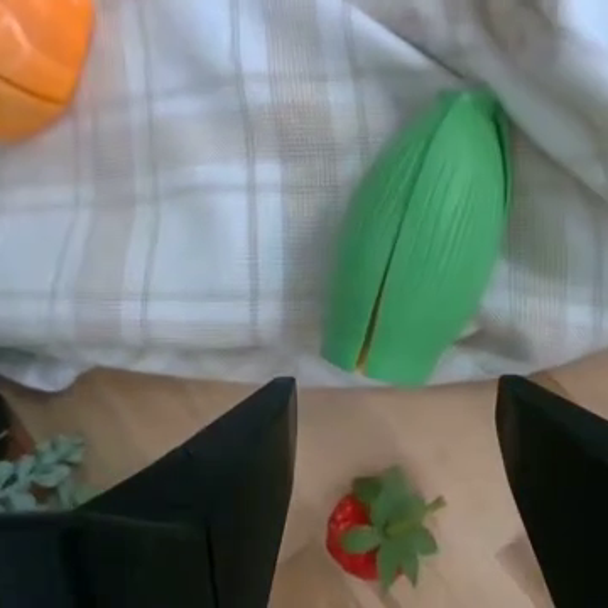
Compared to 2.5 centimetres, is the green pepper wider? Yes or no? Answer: Yes
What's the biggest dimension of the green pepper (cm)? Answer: 8.7
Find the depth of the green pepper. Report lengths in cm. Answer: 14.9
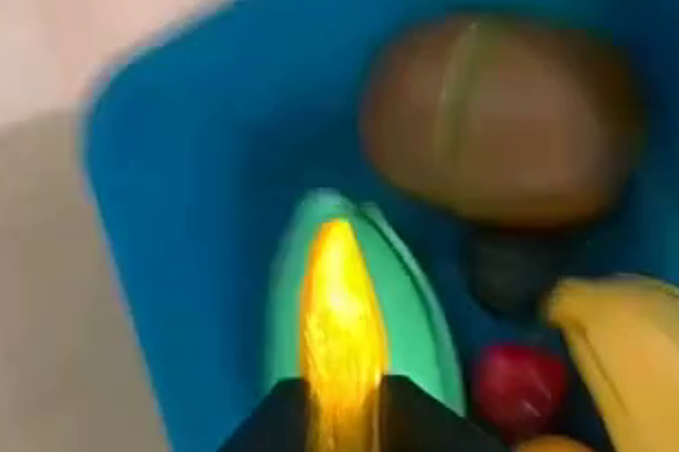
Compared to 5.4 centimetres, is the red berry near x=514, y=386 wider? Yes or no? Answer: No
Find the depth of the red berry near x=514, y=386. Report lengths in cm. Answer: 16.9
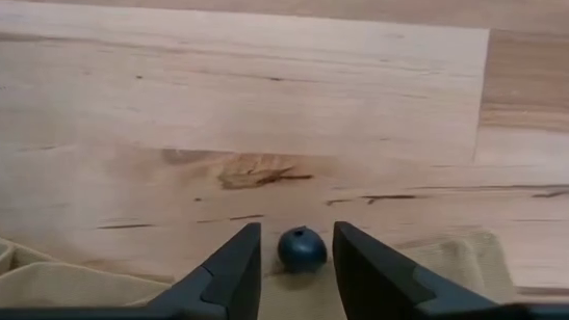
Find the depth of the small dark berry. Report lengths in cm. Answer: 10.7
